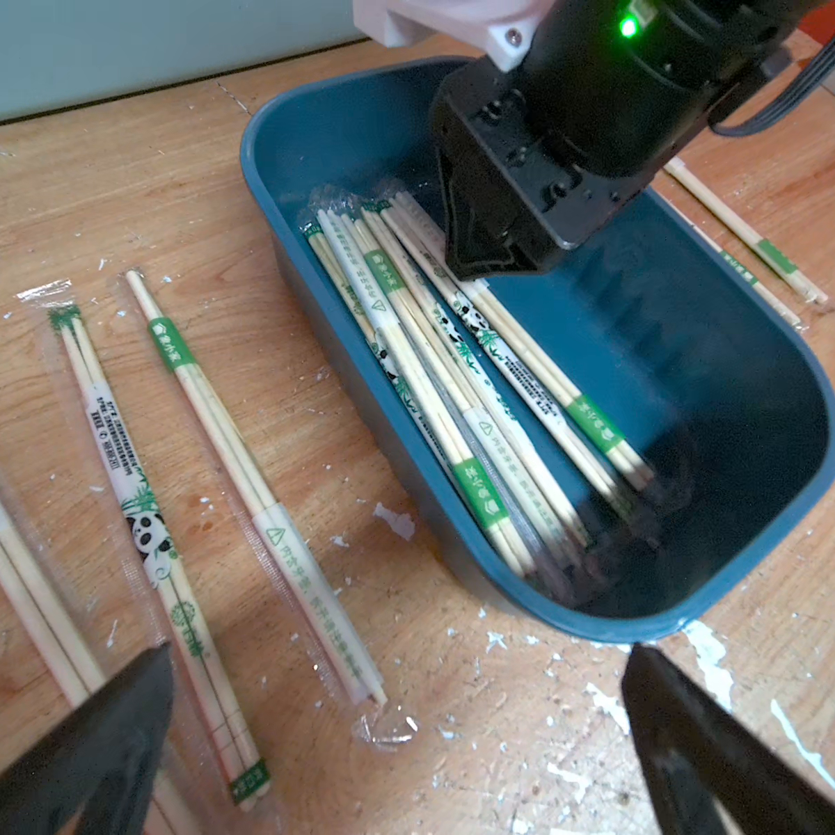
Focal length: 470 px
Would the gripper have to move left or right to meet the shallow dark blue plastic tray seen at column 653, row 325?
right
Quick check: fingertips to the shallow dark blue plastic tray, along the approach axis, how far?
161 mm
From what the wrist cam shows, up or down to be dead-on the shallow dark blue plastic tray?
up
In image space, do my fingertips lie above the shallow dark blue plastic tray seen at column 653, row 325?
no
